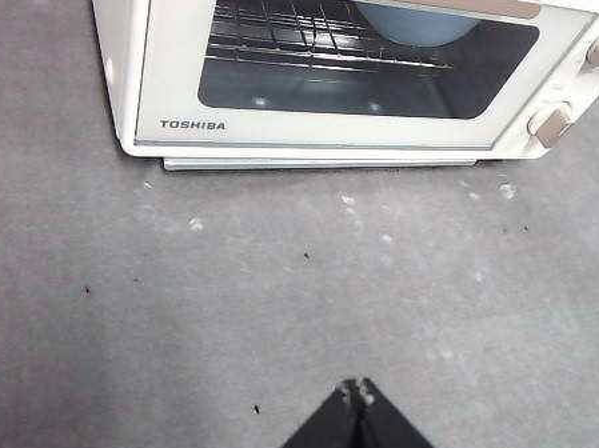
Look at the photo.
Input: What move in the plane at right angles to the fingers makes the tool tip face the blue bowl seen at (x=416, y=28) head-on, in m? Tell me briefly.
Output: Correction is 0.037 m to the right and 0.084 m up.
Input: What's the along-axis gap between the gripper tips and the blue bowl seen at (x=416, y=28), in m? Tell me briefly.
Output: Roughly 0.314 m ahead of the tips.
